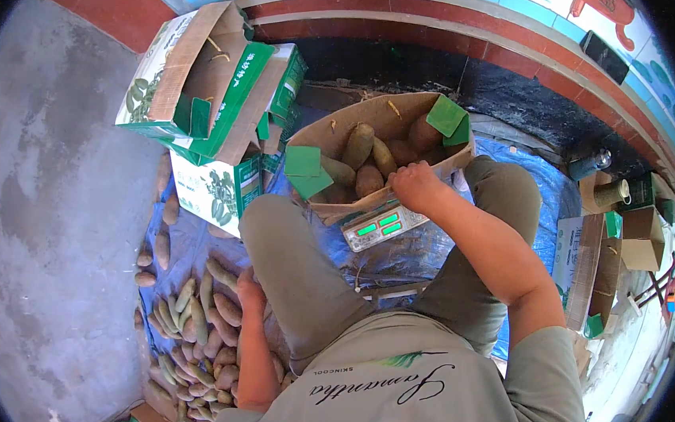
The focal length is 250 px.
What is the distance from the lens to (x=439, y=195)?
13.11 inches

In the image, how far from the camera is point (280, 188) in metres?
0.837

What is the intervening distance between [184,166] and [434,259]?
2.882 ft

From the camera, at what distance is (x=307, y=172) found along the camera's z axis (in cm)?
47.5

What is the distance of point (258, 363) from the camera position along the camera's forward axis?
37.0 centimetres

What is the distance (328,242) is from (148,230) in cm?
89.6

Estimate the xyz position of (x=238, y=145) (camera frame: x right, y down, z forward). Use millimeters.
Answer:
(-268, -179, 610)

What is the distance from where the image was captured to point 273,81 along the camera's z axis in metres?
0.604

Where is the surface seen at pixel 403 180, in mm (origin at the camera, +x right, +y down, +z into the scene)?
(106, -50, 385)

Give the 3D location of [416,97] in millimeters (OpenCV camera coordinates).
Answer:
(166, -237, 453)

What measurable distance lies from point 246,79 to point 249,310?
541mm

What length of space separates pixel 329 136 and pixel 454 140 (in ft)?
0.911

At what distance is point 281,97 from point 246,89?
5.12 inches

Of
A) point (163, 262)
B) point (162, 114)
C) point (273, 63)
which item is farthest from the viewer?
point (163, 262)

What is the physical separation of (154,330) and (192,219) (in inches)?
25.28

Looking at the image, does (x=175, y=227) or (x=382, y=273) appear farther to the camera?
(x=175, y=227)

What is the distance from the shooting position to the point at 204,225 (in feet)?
2.927

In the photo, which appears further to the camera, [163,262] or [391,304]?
[163,262]

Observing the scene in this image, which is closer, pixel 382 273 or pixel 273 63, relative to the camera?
pixel 273 63

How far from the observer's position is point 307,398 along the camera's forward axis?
8.53 inches

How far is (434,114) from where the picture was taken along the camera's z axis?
1.456ft

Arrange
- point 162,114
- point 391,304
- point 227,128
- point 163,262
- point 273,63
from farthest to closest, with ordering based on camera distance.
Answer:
point 163,262, point 391,304, point 273,63, point 227,128, point 162,114

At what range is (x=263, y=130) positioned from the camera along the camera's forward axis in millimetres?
659
